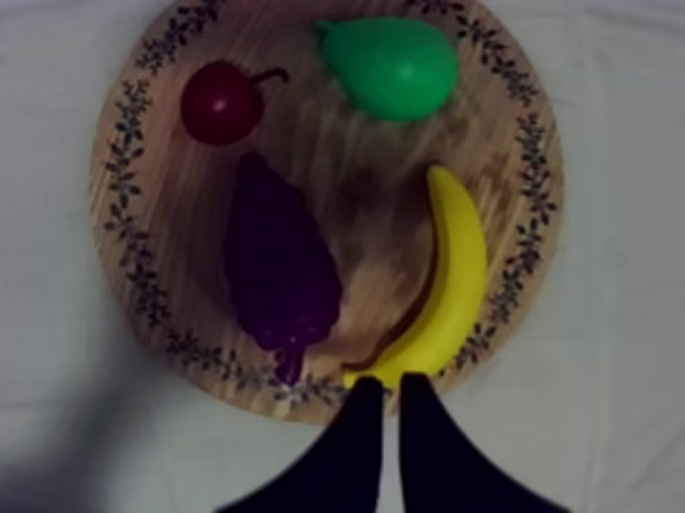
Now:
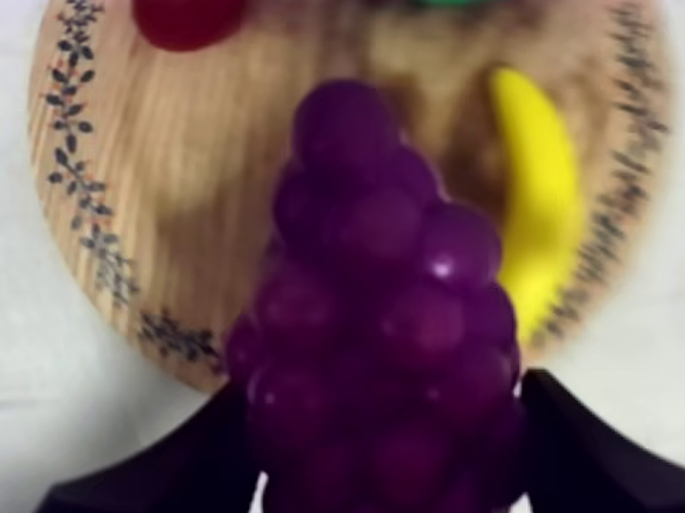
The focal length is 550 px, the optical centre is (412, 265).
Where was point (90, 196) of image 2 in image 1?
[136, 241]
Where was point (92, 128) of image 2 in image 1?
[140, 191]
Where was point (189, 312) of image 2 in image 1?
[206, 332]
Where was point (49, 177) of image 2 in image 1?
[105, 225]
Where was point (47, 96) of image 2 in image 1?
[106, 164]
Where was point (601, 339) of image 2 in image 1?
[507, 363]
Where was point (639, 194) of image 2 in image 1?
[535, 256]
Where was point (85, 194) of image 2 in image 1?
[132, 240]
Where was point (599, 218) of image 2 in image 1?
[506, 275]
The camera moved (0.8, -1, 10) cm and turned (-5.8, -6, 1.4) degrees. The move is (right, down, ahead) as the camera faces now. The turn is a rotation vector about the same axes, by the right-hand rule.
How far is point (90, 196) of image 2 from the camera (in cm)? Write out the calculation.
Same point in image 1: (136, 241)
Lens distortion: too large to triangulate
Estimated depth ~ 20.8 cm
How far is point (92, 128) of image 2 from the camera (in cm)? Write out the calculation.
Same point in image 1: (140, 191)
Lens distortion: too large to triangulate
Estimated depth ~ 20.2 cm
